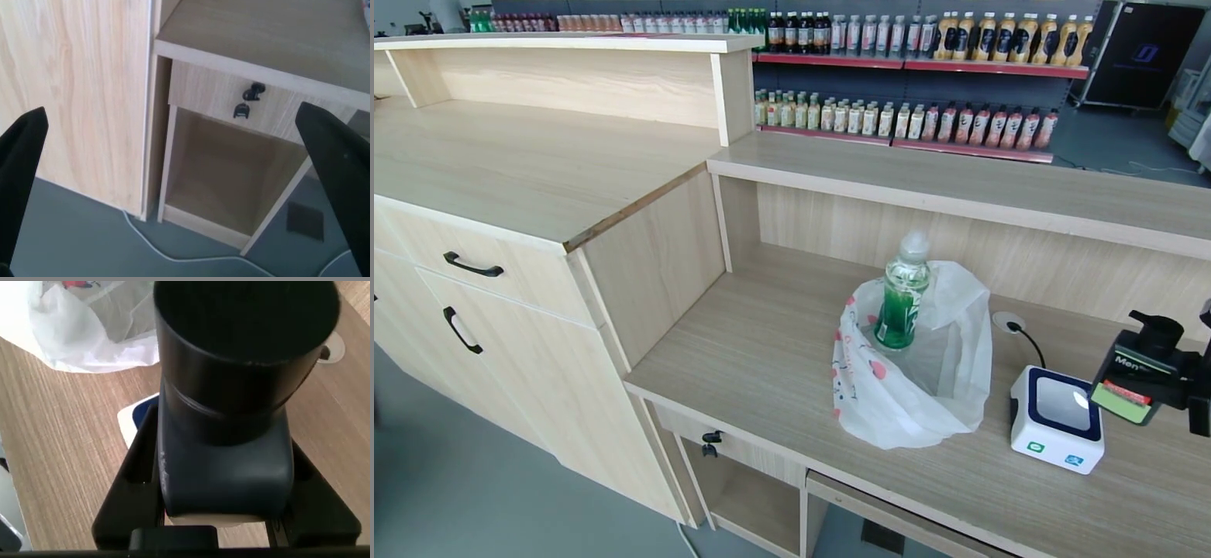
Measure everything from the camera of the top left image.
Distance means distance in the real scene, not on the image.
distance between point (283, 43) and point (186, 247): 66.8cm
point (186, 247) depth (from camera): 96.7cm
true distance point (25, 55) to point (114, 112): 20.2cm
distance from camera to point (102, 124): 66.2cm
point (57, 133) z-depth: 73.8cm
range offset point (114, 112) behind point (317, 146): 50.1cm
